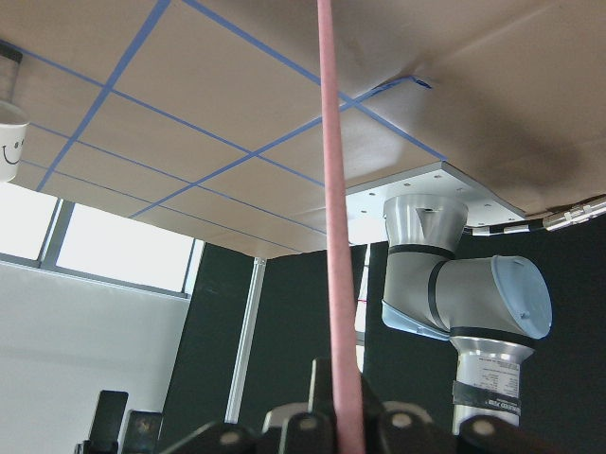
Is the surface at column 112, row 135 less than 61 inches from the camera? Reply YES or NO.
Answer: YES
Depth to the surface at column 63, row 97, please.
Answer: The camera is 25.3 inches from the surface at column 63, row 97.
What depth would a depth sensor at the camera report for the surface at column 231, row 94?
Answer: It's about 22.4 inches away.
What's the depth to the surface at column 451, row 325?
Answer: That's 26.3 inches.
From the camera's point of view, which is nearer: the surface at column 561, row 270 or the surface at column 19, row 117?
Answer: Pretty sure it's the surface at column 19, row 117.
Distance from the surface at column 451, row 325 to the surface at column 231, row 94?
Answer: It comes to 18.3 inches.
